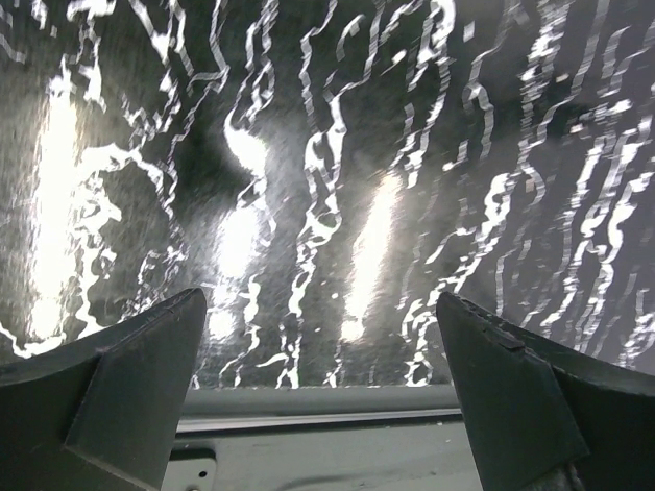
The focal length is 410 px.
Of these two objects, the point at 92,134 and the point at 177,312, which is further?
the point at 92,134

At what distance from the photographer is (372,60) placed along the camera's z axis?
10.63 inches

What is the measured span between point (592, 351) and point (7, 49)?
579 mm

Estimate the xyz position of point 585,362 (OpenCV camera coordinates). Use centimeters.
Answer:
(5.5, 2.5, 8.6)

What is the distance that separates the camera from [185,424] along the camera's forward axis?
29.9cm

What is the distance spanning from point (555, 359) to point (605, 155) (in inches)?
14.85

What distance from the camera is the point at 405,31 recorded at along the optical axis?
272mm

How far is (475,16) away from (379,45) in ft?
0.261

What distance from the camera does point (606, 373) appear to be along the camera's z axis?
78mm

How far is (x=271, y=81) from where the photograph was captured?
0.821 feet

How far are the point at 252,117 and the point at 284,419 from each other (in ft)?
0.776

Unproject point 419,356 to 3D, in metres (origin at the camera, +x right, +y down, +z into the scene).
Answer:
(0.083, 0.099, 0.364)

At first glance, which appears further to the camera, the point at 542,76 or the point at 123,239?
the point at 542,76

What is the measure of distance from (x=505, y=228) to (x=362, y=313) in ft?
0.491

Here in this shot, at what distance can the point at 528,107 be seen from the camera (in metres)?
0.329

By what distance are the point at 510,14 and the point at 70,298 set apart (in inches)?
14.11

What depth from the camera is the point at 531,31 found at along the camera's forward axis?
309 mm

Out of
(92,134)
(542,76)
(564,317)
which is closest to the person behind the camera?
(92,134)

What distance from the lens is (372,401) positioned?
36.3 centimetres

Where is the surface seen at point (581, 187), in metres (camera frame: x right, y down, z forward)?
(0.238, -0.055, 0.378)

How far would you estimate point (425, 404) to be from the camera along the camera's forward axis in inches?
15.31

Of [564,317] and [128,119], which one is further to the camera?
[564,317]

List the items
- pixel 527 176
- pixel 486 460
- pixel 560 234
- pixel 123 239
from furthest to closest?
pixel 560 234 → pixel 527 176 → pixel 123 239 → pixel 486 460
